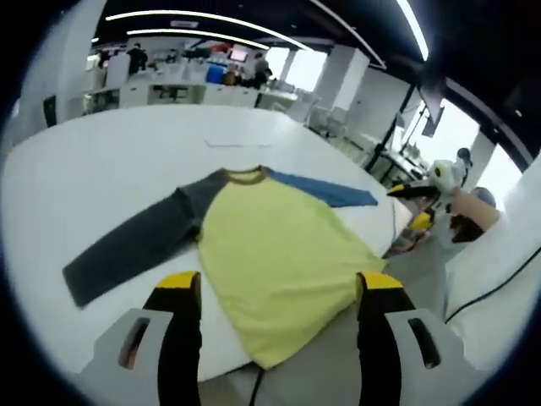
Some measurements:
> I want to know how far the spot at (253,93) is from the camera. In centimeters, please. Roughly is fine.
about 230 cm
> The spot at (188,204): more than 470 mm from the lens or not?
no
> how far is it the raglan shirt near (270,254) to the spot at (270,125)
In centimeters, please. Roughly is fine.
about 80 cm
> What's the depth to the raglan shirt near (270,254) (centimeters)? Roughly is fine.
about 32 cm
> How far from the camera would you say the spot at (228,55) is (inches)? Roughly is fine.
about 149 in
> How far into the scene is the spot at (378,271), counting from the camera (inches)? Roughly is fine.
about 14 in
